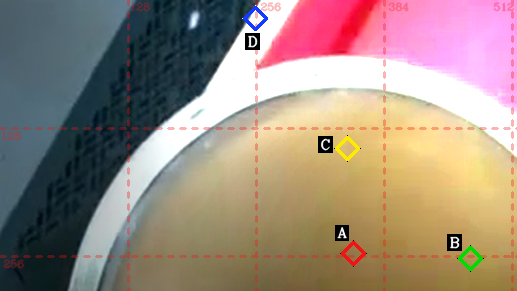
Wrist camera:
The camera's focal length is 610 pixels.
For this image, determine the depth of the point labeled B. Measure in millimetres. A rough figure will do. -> ~70mm
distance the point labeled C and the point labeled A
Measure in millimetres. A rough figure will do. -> ~12mm
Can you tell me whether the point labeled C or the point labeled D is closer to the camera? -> The point labeled C
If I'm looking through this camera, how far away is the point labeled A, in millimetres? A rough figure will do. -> ~71mm
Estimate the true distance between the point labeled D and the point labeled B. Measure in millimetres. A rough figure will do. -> ~191mm
